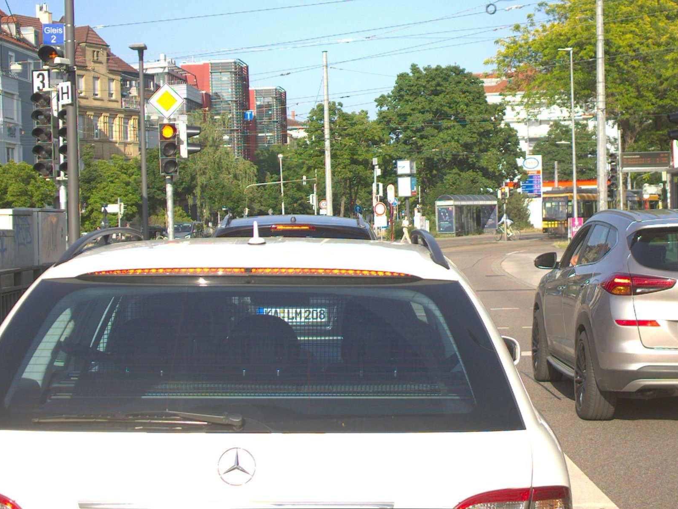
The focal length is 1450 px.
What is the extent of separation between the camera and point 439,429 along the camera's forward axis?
3319 millimetres

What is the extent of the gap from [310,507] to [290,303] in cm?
55

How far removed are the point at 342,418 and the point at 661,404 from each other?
8.17 metres

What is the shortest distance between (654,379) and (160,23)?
1410 centimetres

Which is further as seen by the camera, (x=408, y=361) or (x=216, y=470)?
(x=408, y=361)

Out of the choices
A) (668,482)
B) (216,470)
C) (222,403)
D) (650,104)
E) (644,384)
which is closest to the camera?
(216,470)

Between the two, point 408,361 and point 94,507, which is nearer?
point 94,507

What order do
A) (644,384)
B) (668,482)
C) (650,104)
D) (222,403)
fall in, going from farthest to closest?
(650,104)
(644,384)
(668,482)
(222,403)

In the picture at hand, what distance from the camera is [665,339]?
34.2ft

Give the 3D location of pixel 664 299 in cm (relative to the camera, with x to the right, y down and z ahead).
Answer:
(234, 32, 1039)

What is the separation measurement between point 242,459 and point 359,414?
0.53m

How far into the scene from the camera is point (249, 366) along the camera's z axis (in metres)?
3.42

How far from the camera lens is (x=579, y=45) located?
2710 inches

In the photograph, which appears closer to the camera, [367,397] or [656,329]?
[367,397]

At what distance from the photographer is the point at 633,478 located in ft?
29.2

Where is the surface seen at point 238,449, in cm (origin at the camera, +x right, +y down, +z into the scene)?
(-23, 44, 330)

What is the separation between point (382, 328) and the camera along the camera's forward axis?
12.0ft

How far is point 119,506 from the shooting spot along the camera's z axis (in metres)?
3.33

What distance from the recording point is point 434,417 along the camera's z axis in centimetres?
331

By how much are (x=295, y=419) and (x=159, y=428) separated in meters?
0.31

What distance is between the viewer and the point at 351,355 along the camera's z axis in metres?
3.55

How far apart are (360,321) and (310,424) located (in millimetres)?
431

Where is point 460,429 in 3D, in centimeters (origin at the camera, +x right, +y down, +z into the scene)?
(28, 41, 340)
